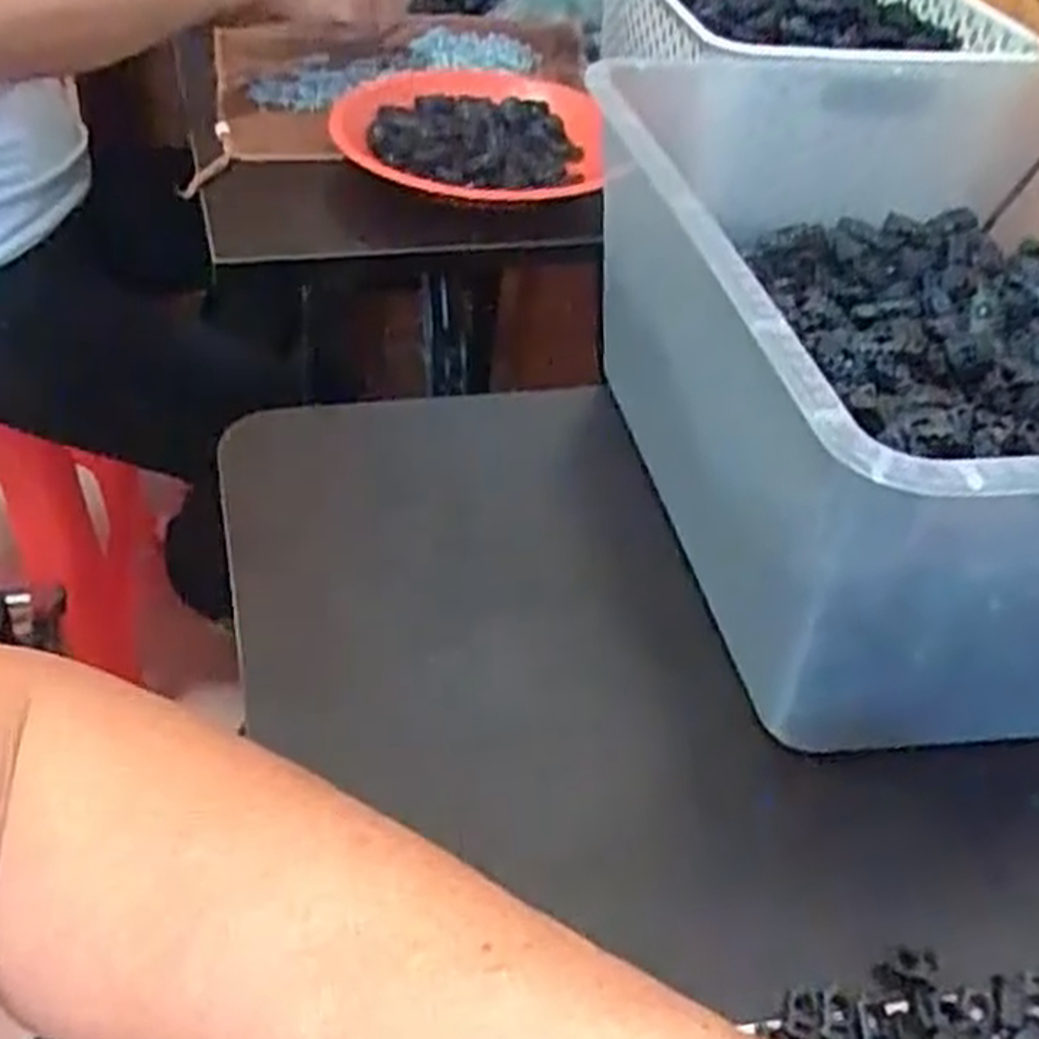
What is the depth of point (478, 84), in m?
0.74
